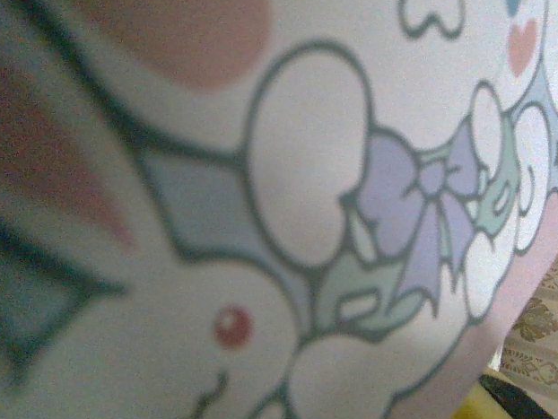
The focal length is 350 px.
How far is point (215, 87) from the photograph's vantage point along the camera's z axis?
0.031 m

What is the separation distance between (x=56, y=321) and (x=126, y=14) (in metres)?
0.025

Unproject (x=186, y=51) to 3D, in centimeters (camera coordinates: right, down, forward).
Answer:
(-0.8, -1.3, 3.0)

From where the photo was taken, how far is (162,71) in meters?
0.029

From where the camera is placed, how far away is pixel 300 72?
1.31 inches

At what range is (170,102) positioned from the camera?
29mm

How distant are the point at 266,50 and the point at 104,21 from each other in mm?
13

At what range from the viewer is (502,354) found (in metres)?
0.555

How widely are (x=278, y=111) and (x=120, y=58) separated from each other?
14mm

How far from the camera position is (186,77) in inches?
1.17

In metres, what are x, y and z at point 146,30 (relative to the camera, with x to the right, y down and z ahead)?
(-0.011, -0.015, 0.029)

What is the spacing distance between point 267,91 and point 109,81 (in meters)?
0.013

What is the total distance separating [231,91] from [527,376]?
0.682 metres

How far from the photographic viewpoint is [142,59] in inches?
1.12

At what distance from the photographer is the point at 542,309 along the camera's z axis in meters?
0.538

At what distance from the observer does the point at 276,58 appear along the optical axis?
1.27 inches

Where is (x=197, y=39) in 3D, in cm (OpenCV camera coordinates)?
(-0.7, -1.5, 3.0)
